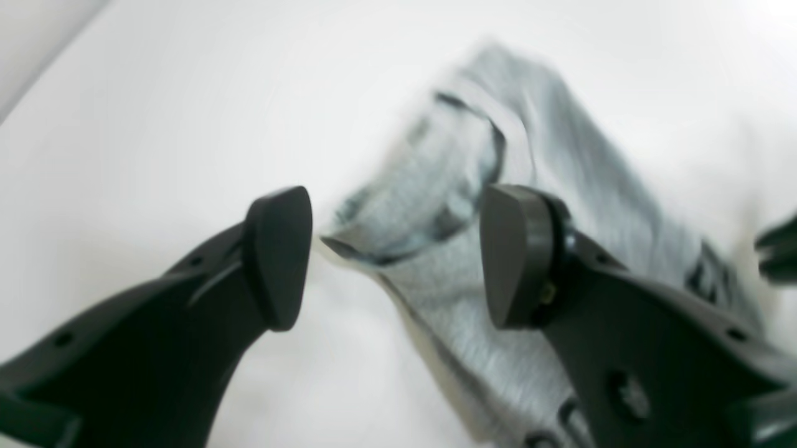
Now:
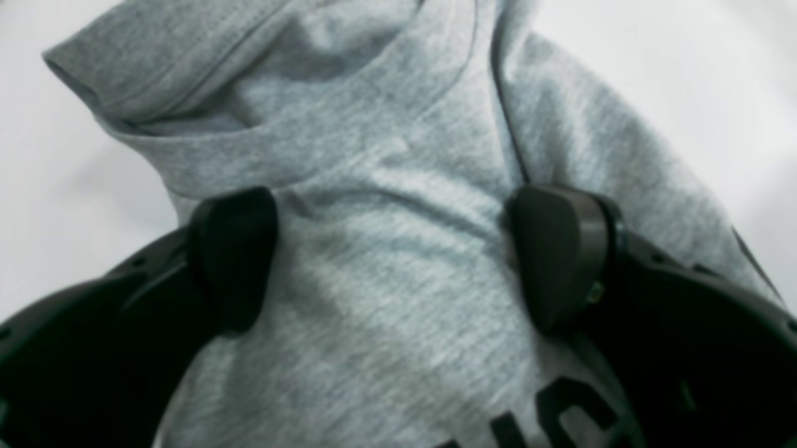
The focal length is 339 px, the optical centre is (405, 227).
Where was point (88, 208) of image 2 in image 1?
[313, 297]
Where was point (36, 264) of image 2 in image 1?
[291, 345]
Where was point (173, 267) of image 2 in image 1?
on the gripper
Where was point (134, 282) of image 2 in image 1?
on the gripper
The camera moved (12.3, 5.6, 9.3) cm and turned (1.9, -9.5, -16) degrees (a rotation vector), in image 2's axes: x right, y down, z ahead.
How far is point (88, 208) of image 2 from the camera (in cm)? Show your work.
Same point in image 1: (313, 297)
Lens distortion: small
Without the rotation = (313, 297) rotated by (-1.9, 9.5, 16) degrees = (354, 286)
Disparity in x = 354 - 88 = 266 px
Pixels from centre = 354 - 405 = -51 px
Depth = (focal length × move right - pixels from centre × move ahead) / disparity = (339 × 12.3 - (-51) × 9.3) / 266 = (4169.7 - (-474.3)) / 266 = 4644 / 266 = 17.5 cm
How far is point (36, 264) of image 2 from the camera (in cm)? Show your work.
Same point in image 1: (291, 345)
Lens distortion: too large to triangulate
Depth ≈ 16.8 cm
